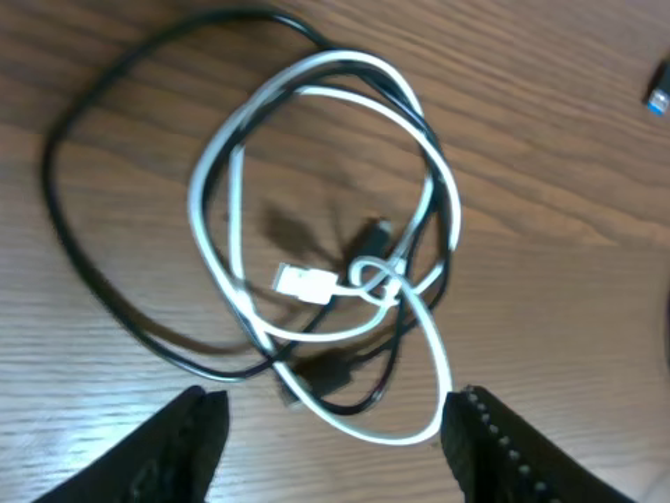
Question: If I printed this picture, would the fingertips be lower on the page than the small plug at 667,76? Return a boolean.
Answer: True

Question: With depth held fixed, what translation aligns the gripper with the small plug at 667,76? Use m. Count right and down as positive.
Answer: [0.232, -0.044]

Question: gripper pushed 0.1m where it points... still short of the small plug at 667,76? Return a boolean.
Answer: True

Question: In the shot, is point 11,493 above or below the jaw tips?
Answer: Below

